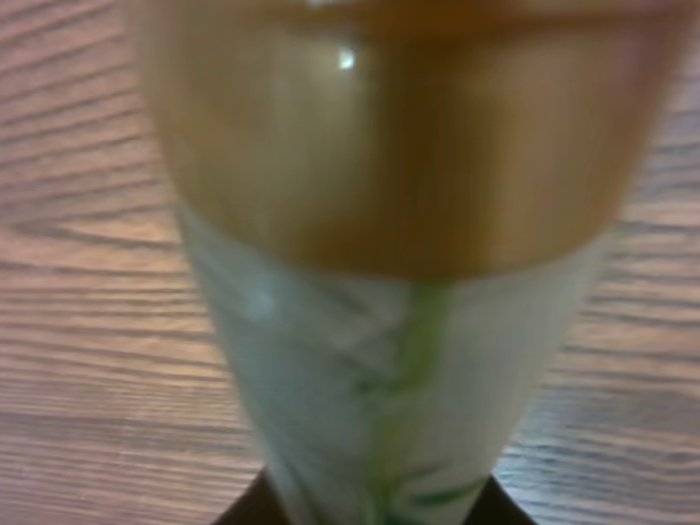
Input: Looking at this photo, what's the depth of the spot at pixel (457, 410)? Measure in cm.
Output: 14.8
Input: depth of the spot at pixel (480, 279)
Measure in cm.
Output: 13.7
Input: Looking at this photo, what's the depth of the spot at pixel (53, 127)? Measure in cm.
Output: 16.1
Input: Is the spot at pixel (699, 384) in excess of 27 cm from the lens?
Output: no
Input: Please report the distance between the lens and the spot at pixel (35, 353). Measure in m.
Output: 0.181
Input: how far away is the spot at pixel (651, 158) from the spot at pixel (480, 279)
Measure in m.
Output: 0.055
